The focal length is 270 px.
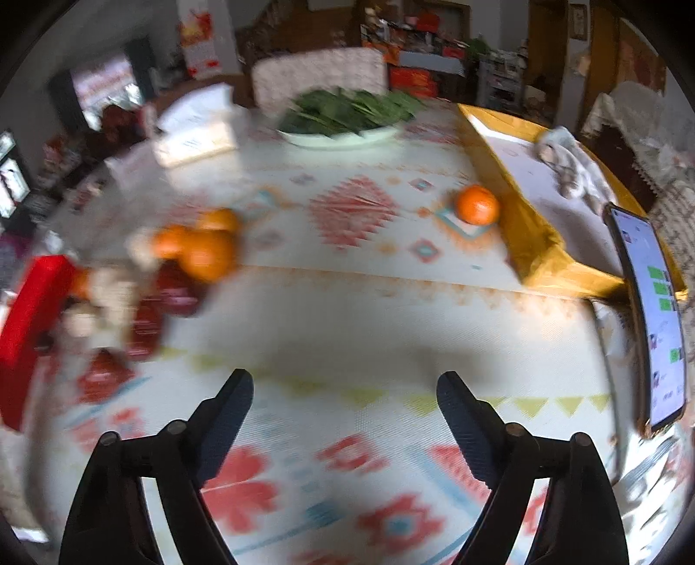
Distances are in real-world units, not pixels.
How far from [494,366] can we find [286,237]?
0.535 feet

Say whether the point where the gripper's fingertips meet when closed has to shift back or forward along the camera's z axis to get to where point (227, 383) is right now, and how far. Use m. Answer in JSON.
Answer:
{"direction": "back", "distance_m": 0.035}

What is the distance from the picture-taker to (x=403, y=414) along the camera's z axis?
0.377 feet

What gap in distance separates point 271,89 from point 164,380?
2.836 ft

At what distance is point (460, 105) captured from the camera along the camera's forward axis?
271 mm

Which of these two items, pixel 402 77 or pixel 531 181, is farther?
pixel 402 77

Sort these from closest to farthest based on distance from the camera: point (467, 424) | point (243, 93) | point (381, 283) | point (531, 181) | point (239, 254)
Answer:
point (467, 424) < point (381, 283) < point (239, 254) < point (531, 181) < point (243, 93)

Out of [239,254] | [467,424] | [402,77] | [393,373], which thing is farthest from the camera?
[402,77]

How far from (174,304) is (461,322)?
0.557 feet

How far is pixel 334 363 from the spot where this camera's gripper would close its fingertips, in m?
0.008

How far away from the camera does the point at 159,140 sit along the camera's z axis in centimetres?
28.8

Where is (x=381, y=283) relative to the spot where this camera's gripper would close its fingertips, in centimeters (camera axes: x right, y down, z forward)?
(2.2, -4.6, 3.0)

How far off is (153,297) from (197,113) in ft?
1.11

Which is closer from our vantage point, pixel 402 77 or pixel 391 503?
pixel 391 503

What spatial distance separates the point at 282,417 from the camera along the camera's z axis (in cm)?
11.9

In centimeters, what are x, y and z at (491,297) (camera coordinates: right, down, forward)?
(9.2, -0.1, 14.7)

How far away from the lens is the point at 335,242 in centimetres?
18.3

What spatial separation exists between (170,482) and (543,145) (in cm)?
44.9

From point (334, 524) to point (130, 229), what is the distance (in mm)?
348

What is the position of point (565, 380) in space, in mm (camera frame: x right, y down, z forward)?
(129, 46, 110)

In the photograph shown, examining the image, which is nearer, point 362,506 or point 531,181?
point 362,506

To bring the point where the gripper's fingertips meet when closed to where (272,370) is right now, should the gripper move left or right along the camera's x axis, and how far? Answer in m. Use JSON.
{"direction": "left", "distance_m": 0.038}

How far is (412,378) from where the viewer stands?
0.409 ft

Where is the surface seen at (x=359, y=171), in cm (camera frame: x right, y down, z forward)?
(1.6, -12.7, 24.1)

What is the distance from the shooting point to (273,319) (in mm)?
151

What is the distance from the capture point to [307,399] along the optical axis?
0.404 feet

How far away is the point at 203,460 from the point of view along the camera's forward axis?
2.39 inches
